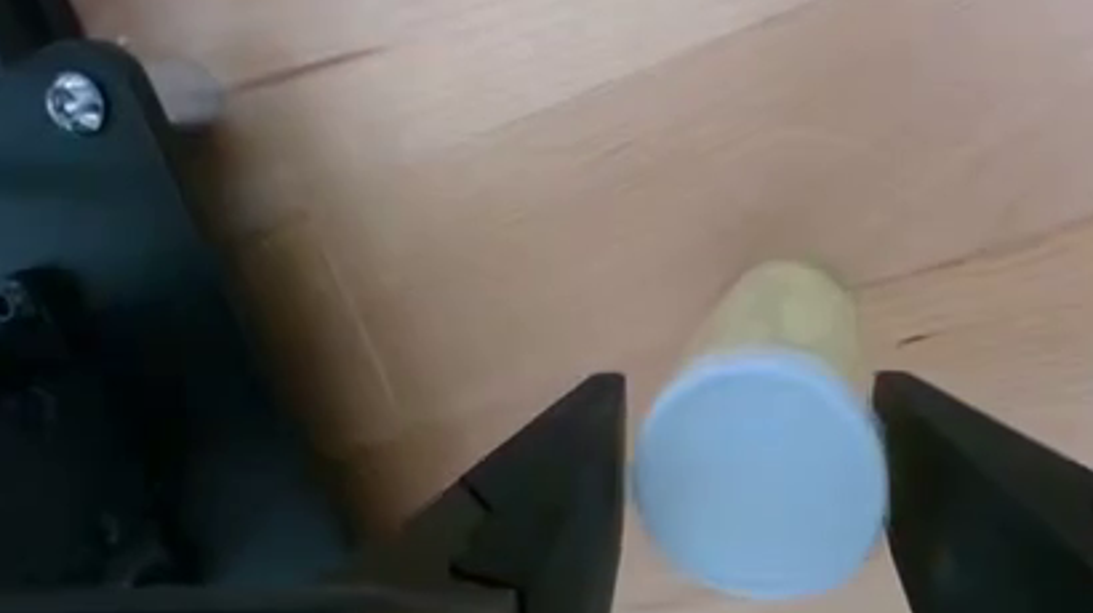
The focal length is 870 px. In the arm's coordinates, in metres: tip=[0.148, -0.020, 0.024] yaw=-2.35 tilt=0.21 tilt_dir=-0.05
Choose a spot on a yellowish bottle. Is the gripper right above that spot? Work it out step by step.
Yellowish bottle: pixel (766, 443)
Spot straight below the gripper: (743, 417)
Error right in the picture ≈ 0.003 m
Error up in the picture ≈ 0.006 m, after correcting for the viewing angle (in raw pixels, the point is below the landing spot)
Picture right, in the arm's axes = (cos(yaw), sin(yaw)) = (cos(-2.35), sin(-2.35)) = (-0.703, -0.711)
Picture up, in the arm's axes = (-sin(yaw), cos(yaw)) = (0.711, -0.703)
Move = error right · picture right + error up · picture up = 0.003 · (-0.703, -0.711) + 0.006 · (0.711, -0.703) = (0.002, -0.006) m
New position = tip + move = (0.148, -0.020) + (0.002, -0.006) = (0.150, -0.026) m
Length of the move = √(0.002² + (-0.006)²) = 0.006 m
Lined up (within 0.02 m)? 0.006 < 0.02, so yes
